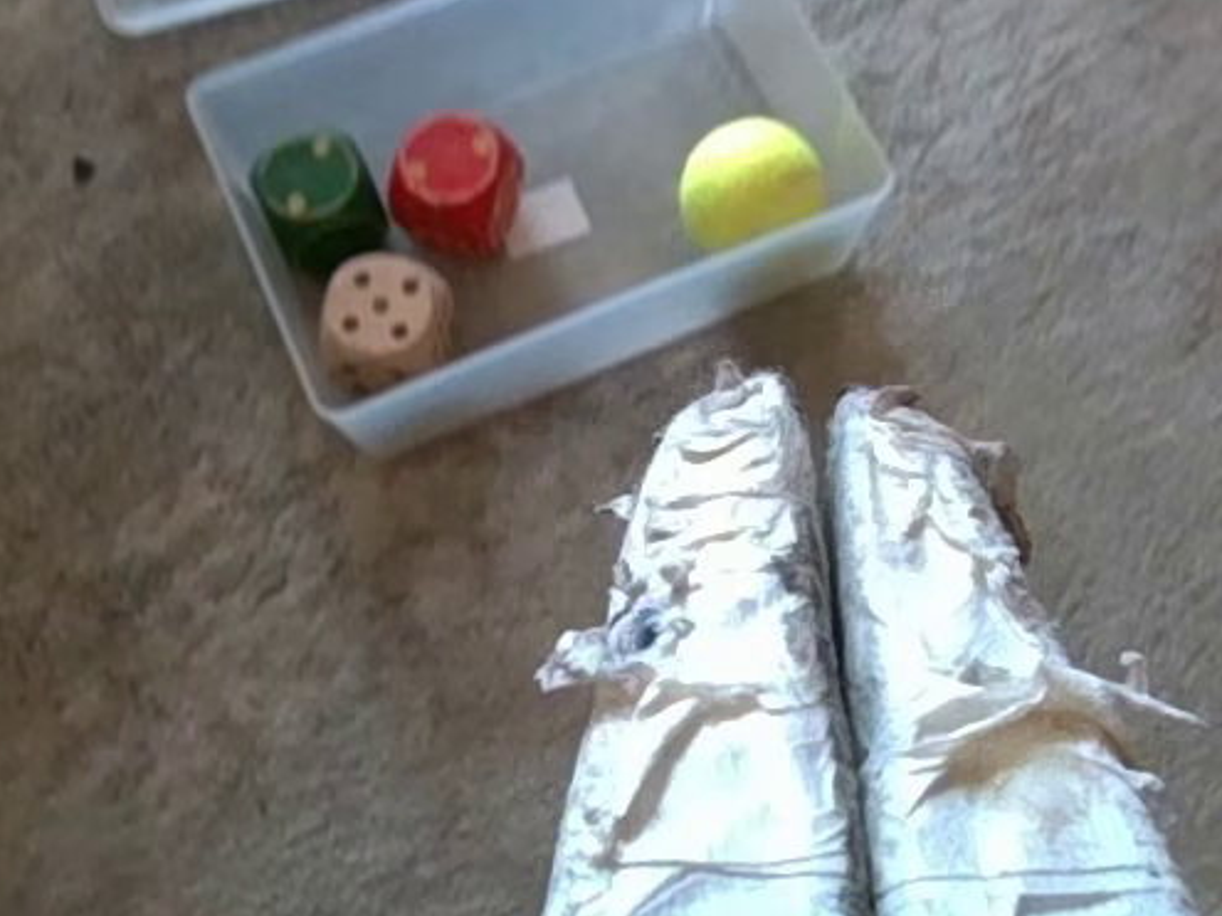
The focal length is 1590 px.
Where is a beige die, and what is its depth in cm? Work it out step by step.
Pixel: (386, 322)
Endpoints: (319, 320), (453, 320)
Apparent size = 453 - 319 = 134 px
Physical size ≈ 5.7 cm
Distance = focal length · physical size / apparent size = 1590 · 5.7 / 134 = 67.6 cm
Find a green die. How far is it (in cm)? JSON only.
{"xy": [312, 196], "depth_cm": 70.5}
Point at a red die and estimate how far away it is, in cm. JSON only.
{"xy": [457, 183], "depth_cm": 71.1}
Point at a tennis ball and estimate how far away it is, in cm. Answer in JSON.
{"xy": [754, 183], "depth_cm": 70.8}
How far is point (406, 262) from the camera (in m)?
0.696
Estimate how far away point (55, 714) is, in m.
0.690
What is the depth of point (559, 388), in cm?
73.7
